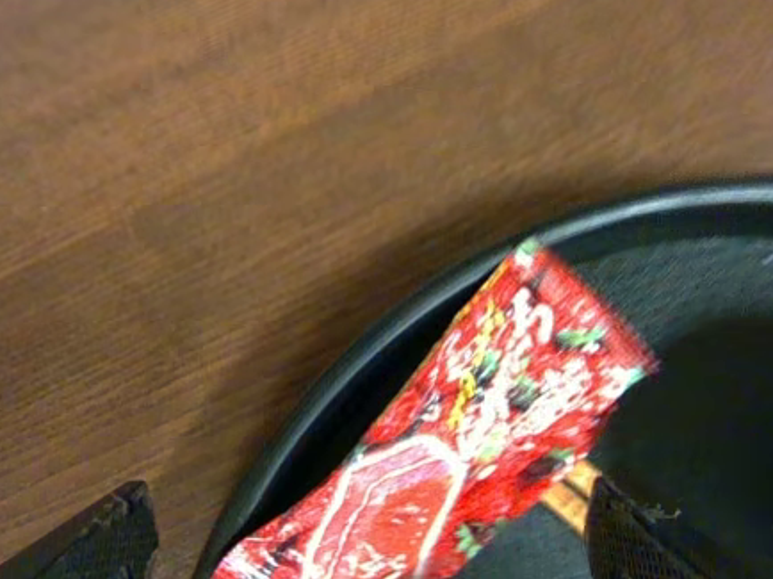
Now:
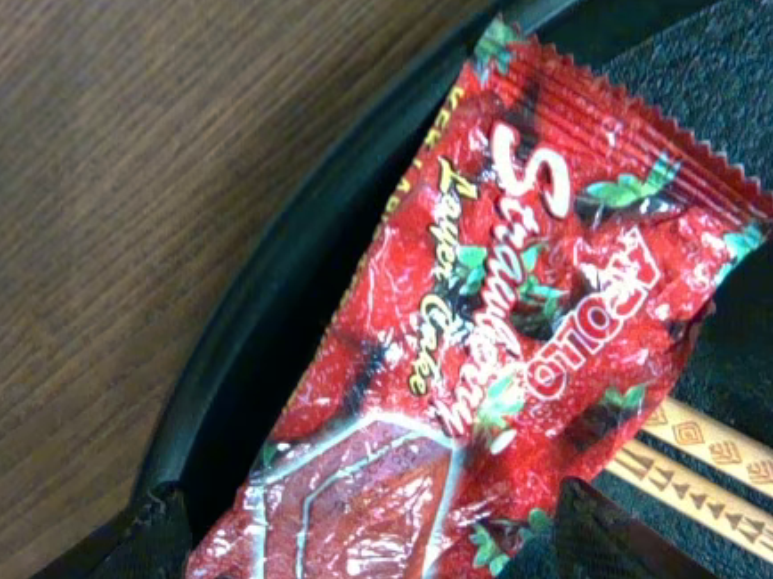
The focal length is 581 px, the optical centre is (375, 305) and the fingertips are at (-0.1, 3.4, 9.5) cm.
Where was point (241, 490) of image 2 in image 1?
[334, 472]
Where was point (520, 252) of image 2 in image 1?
[520, 358]
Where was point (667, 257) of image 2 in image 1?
[595, 376]
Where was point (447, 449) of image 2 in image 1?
[456, 469]
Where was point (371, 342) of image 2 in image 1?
[430, 394]
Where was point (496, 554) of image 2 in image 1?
[472, 544]
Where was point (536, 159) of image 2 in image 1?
[537, 310]
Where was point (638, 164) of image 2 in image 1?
[588, 323]
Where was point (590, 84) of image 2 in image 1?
[570, 279]
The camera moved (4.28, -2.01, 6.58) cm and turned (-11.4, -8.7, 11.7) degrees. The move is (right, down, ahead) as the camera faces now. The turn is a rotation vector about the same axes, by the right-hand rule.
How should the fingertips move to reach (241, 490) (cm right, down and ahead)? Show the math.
Match in image 1: (334, 472)
Lens distortion: small
With the camera's turn undone = (334, 472) rotated by (11.4, 8.7, -11.7) degrees = (444, 349)
Disparity in x = 444 - 241 = 203 px
Pixels from centre = 444 - 375 = 69 px
Depth = (focal length × move right - pixels from centre × move ahead) / disparity = (581 × 4.28 - 69 × 6.58) / 203 = (2486.68 - 454.02) / 203 = 2032.66 / 203 = 10.0 cm
Right of the camera = (x - centre x) × depth / focal length = (241 - 375) × 10.0 / 581 = -2.3 cm
Down from the camera = (y - centre y) × depth / focal length = (490 - 305) × 10.0 / 581 = 3.2 cm
Offset = (right, down, depth) - fingertips = (-2.3, 3.2, 10.0) - (-0.1, 3.4, 9.5) = (-2.2, -0.2, 0.5) cm
If I closed now, would that point be between the fingertips? maybe
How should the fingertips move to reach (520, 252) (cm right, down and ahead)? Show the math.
Match in image 1: (520, 358)
Lens distortion: small
With the camera's turn undone = (520, 358) rotated by (11.4, 8.7, -11.7) degrees = (615, 200)
Disparity in x = 615 - 520 = 95 px
Pixels from centre = 615 - 375 = 240 px
Depth = (focal length × move right - pixels from centre × move ahead) / disparity = (581 × 4.28 - 240 × 6.58) / 95 = (2486.68 - 1579.2) / 95 = 907.48 / 95 = 9.6 cm
Right of the camera = (x - centre x) × depth / focal length = (520 - 375) × 9.6 / 581 = 2.4 cm
Down from the camera = (y - centre y) × depth / focal length = (252 - 305) × 9.6 / 581 = -0.9 cm
Offset = (right, down, depth) - fingertips = (2.4, -0.9, 9.6) - (-0.1, 3.4, 9.5) = (2.5, -4.3, 0.1) cm
If I closed now, would that point be between the fingertips? no
